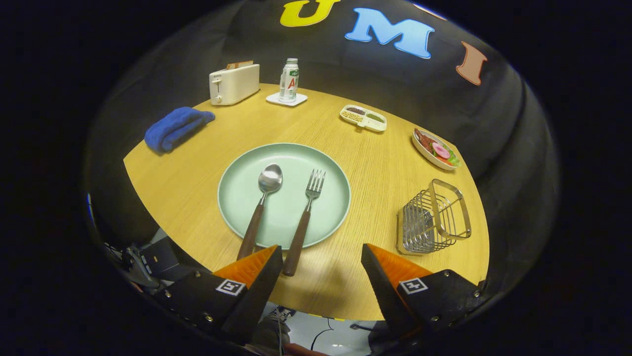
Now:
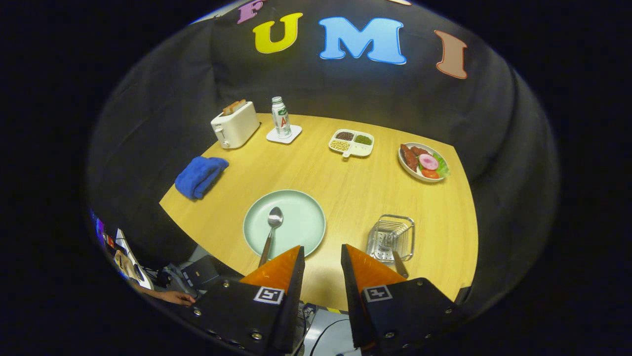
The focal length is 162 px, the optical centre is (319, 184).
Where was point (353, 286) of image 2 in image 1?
on the gripper
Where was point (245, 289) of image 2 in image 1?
on the gripper
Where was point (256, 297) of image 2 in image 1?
on the gripper
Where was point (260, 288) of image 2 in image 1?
on the gripper
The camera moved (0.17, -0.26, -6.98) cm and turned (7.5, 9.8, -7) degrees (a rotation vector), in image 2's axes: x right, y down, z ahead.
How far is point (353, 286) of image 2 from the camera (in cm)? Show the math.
In image 1: it moves with the camera, so can't triangulate
Estimated depth: about 7.9 cm
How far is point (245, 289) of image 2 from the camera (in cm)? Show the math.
In image 1: it moves with the camera, so can't triangulate
Estimated depth: about 6.2 cm
